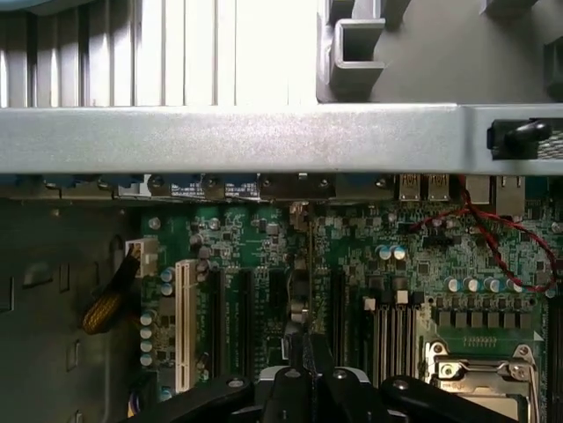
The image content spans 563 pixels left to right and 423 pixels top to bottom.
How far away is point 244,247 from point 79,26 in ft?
0.677

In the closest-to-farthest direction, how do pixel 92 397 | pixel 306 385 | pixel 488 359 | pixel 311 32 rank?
pixel 306 385
pixel 92 397
pixel 488 359
pixel 311 32

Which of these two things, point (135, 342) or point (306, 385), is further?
point (135, 342)

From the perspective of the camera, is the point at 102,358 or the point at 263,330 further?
the point at 263,330

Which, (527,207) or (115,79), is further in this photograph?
(115,79)

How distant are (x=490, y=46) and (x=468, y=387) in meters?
0.234

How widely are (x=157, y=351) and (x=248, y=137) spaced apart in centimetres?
20.7

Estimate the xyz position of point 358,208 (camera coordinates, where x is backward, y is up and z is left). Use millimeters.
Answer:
(-233, 5, -52)

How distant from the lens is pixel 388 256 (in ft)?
0.734

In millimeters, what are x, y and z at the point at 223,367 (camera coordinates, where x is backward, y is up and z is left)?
(-237, -105, 39)

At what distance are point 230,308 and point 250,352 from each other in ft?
0.109

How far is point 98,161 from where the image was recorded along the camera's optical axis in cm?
8.6

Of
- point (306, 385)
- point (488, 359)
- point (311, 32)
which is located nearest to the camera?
point (306, 385)

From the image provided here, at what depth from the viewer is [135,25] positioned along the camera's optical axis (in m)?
0.253

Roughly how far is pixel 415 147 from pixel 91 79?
260mm

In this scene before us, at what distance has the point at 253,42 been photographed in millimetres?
250

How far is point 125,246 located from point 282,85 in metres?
0.157

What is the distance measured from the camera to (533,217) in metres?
0.227

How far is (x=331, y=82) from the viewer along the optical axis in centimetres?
23.7

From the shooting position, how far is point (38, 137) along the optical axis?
0.087 m

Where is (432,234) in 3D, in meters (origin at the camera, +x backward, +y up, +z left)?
(-0.230, -0.013, -0.101)

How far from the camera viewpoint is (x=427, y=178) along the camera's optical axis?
215mm

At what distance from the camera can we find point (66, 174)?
87mm
